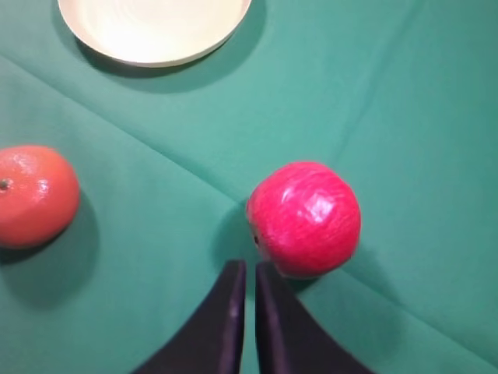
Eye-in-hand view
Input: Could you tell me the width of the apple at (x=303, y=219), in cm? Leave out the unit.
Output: 6.8
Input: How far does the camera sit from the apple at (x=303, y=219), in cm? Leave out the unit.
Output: 22.5
